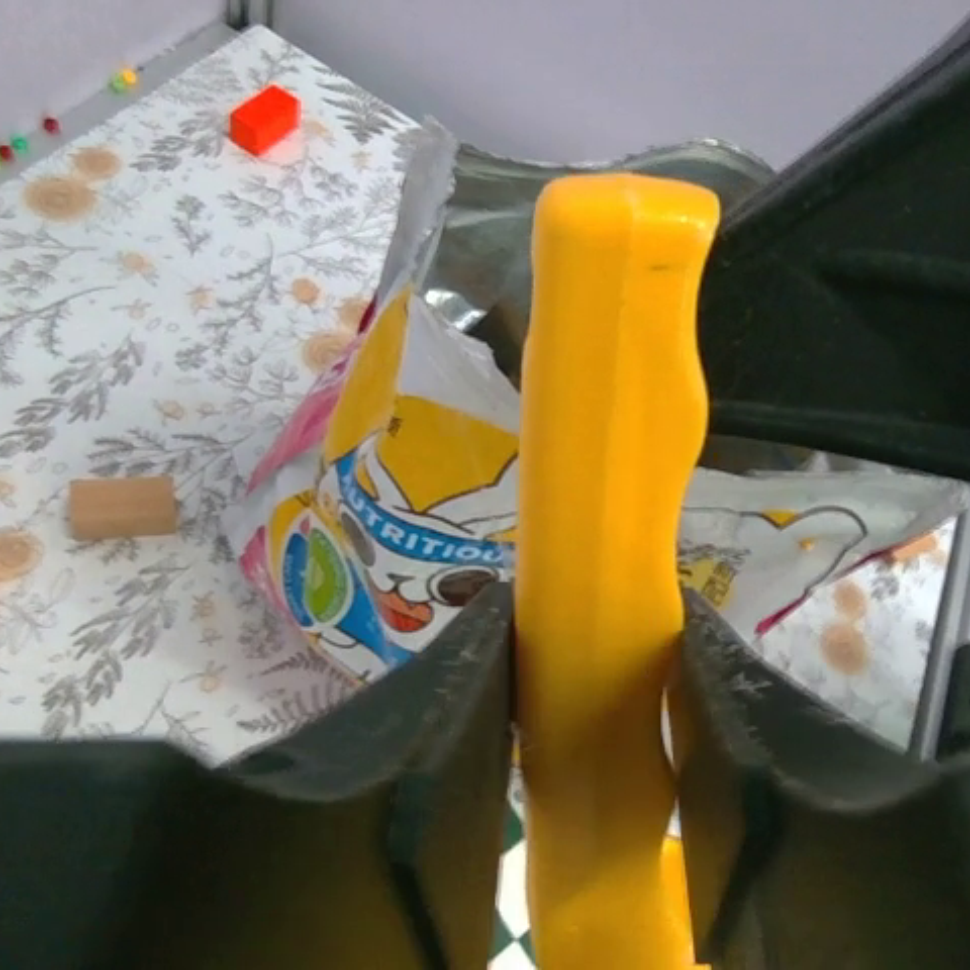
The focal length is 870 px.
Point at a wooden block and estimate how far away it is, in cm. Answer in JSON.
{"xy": [120, 506], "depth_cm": 45.7}
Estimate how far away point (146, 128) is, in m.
0.617
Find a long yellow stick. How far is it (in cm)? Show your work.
Pixel: (615, 393)
Edges: (517, 569), (675, 574)
Apparent size = √((675 − 517)² + (574 − 569)²) = 158 px
Physical size ≈ 2.1 cm
Distance from the camera = focal length × physical size / apparent size = 870 × 2.1 / 158 = 11.6 cm
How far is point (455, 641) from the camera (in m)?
0.113
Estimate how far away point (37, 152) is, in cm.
58.0
